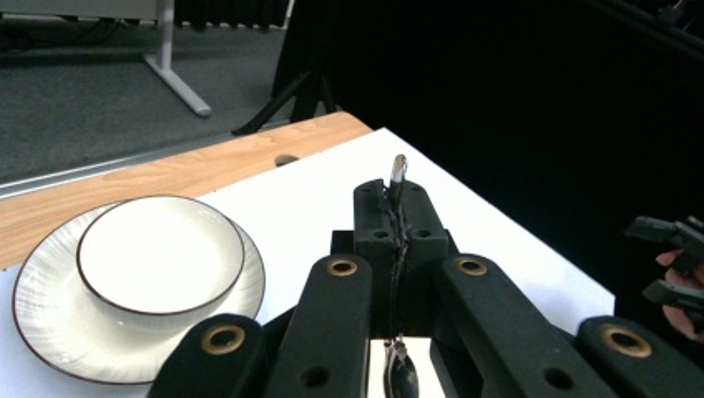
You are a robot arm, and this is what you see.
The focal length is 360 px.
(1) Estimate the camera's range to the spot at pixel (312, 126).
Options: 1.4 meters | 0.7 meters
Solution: 0.7 meters
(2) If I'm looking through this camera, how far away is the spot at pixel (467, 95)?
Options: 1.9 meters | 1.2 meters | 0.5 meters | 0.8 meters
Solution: 1.2 meters
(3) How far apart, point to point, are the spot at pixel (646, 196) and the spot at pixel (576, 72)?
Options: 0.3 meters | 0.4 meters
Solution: 0.4 meters
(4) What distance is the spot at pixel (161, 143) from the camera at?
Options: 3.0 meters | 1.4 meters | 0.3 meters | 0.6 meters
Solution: 1.4 meters
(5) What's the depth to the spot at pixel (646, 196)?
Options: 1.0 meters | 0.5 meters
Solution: 1.0 meters
